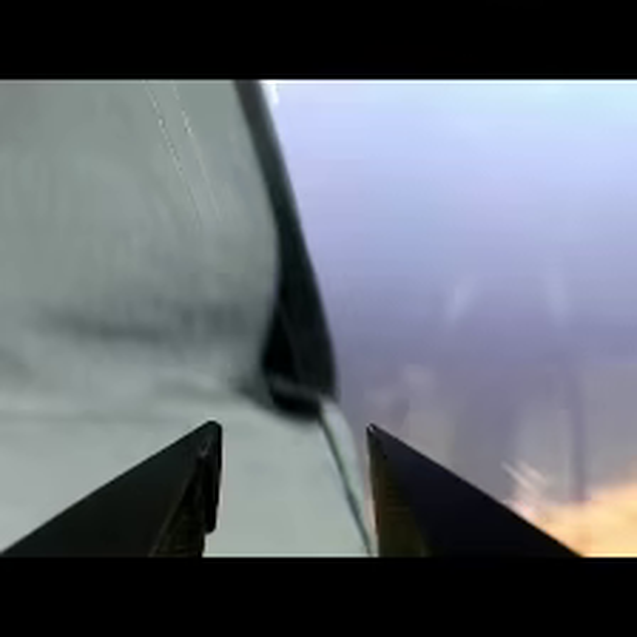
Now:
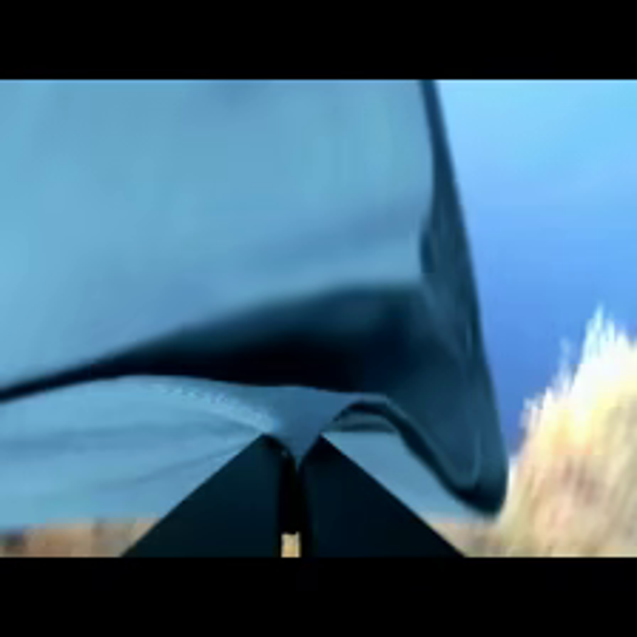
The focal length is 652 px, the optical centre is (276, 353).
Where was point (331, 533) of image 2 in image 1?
on the gripper
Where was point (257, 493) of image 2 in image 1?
on the gripper
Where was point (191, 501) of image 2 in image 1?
on the gripper
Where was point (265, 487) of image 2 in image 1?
on the gripper
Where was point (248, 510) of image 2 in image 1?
on the gripper
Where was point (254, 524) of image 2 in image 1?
on the gripper
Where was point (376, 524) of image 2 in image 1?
on the gripper
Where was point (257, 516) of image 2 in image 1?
on the gripper
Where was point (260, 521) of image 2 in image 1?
on the gripper
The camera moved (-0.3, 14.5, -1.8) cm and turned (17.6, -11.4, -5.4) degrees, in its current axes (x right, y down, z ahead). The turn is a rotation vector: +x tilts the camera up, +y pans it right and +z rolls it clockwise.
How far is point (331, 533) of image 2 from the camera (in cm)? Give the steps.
Same point in image 1: it moves with the camera, so can't triangulate
Depth ~ 10.6 cm
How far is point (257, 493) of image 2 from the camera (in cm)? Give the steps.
Same point in image 1: it moves with the camera, so can't triangulate
Depth ~ 12.2 cm
